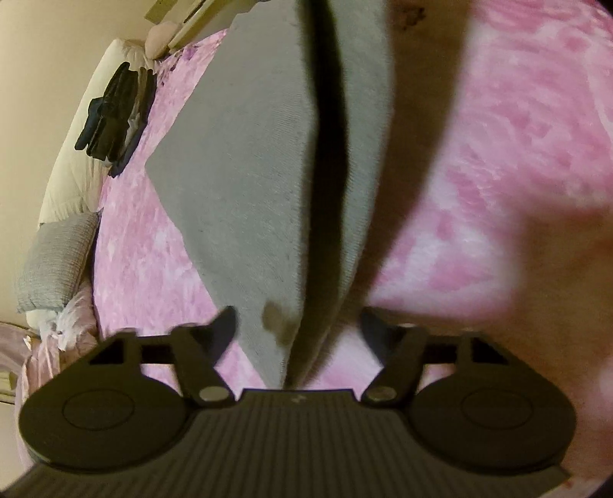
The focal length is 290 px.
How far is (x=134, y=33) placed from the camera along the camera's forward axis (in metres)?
0.87

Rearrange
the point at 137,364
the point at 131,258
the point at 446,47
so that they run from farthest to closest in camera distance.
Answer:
the point at 131,258 > the point at 446,47 > the point at 137,364

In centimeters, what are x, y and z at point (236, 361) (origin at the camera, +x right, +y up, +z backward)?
(-6.0, -10.6, -24.3)

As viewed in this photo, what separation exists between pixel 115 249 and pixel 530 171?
777mm

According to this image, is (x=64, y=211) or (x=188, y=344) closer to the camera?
(x=188, y=344)

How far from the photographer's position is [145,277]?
1.359 ft

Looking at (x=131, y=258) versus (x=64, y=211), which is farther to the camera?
(x=64, y=211)

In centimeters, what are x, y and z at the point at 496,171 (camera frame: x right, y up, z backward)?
(11.4, 4.5, -13.4)

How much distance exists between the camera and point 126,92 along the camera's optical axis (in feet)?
2.18

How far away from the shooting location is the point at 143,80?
72.6 centimetres

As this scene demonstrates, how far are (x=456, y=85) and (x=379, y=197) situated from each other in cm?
10.3

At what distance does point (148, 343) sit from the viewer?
0.08m

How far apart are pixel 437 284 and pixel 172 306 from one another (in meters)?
0.31

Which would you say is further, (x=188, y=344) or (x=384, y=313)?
(x=384, y=313)

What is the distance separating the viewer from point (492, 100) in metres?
0.14

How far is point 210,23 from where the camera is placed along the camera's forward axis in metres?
0.80

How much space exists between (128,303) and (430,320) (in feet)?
1.69

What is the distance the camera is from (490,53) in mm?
135

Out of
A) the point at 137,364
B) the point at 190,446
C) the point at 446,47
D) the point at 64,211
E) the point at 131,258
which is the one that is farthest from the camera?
the point at 64,211

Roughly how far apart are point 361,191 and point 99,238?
39.19 inches

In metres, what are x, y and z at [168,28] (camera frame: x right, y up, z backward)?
(-0.552, 0.904, -0.815)

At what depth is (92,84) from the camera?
78.2cm

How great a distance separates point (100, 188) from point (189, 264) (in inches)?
37.94
